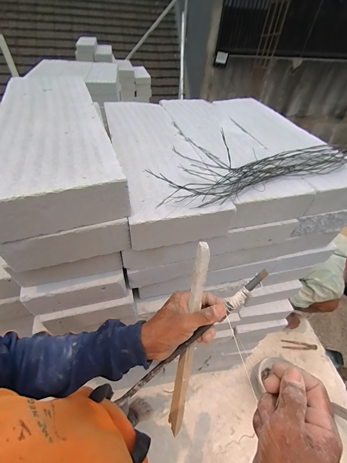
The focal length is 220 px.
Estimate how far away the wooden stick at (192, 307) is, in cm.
35.1
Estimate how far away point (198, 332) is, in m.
0.328
